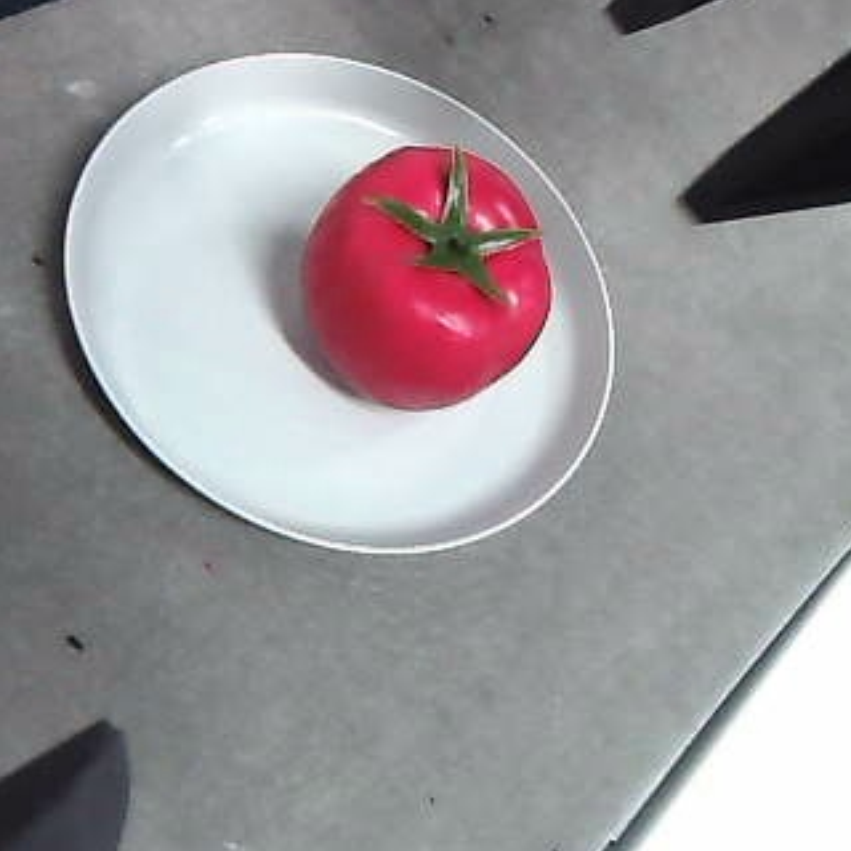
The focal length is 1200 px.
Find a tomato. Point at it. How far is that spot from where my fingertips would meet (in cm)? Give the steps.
Where the fingertips would meet: at (529, 748), depth ≈ 12.3 cm
Tomato: at (426, 277), depth ≈ 36.4 cm
Forward = object depth − fingertip depth = 36.4 − 12.3 = 24.1 cm
Right of the fingertips ≈ -2.9 cm
Down from the fingertips ≈ -8.4 cm
Total distance = √(forward² + right² + down²) = √(24.1² + (-2.9)² + (-8.4)²) = 25.7 cm
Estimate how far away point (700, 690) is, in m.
0.415
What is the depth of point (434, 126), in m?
0.447
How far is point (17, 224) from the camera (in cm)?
37.9
